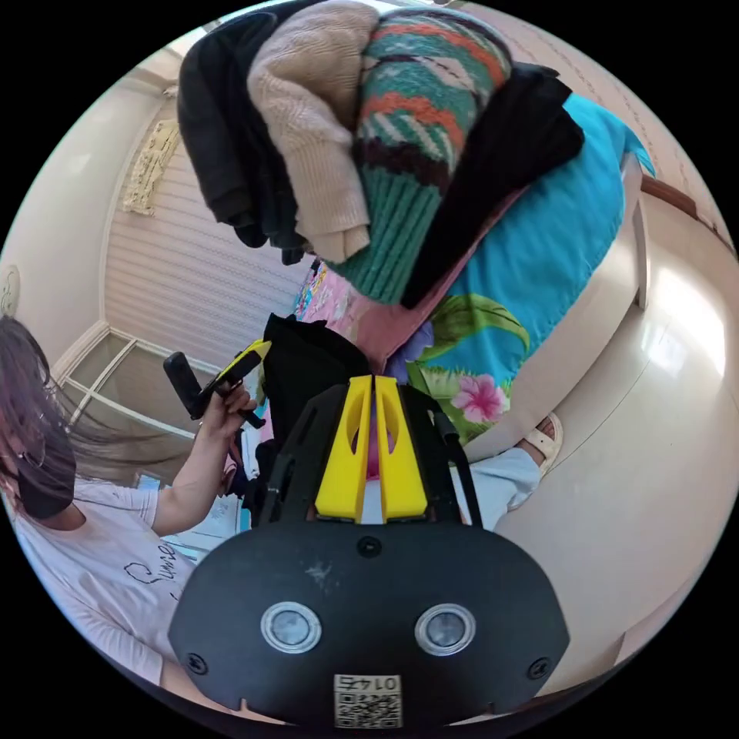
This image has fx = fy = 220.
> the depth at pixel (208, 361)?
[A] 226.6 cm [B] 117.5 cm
A
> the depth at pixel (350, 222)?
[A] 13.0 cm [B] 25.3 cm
A
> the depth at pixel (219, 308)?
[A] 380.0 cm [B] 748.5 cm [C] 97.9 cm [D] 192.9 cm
D
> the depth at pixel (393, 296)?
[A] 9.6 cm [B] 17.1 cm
B
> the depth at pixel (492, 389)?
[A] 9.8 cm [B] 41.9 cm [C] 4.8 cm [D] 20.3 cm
D
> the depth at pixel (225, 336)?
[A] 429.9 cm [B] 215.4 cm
B
